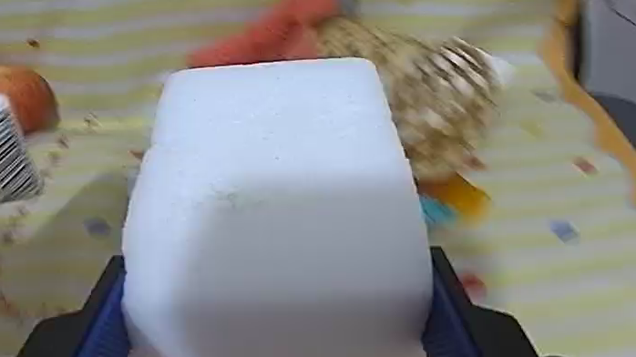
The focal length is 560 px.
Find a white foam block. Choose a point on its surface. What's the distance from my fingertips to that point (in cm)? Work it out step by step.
Where the fingertips would meet: at (276, 286), depth ~ 12.9 cm
White foam block: at (274, 190), depth ~ 13.2 cm
Ahead = object depth - fingertip depth = 13.2 - 12.9 = 0.3 cm
Right of the fingertips ~ -0.1 cm
Down from the fingertips ~ -2.2 cm
Distance = sqrt(ahead**2 + right**2 + down**2) = sqrt(0.3**2 + (-0.1)**2 + (-2.2)**2) = 2.2 cm
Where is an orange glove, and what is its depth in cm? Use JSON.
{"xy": [283, 31], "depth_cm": 42.6}
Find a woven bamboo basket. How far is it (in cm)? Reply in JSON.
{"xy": [443, 90], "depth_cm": 32.8}
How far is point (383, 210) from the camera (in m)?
0.125
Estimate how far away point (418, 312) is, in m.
0.110
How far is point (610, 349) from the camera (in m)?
0.235
